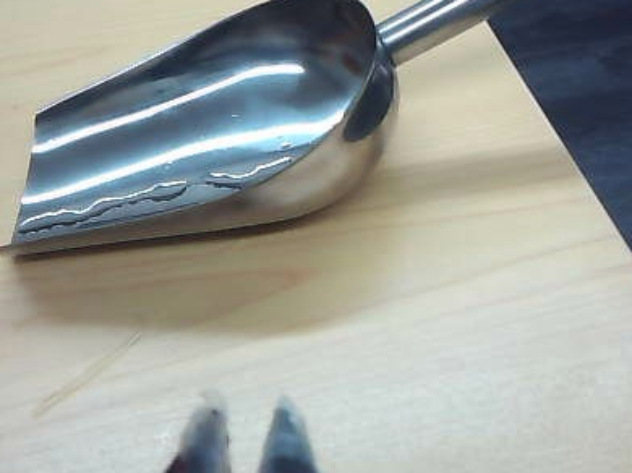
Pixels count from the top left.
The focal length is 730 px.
[request] How far forward is the steel scoop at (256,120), measured from the fingertips along where the gripper points? A rough figure will do.
[reply] 206 millimetres
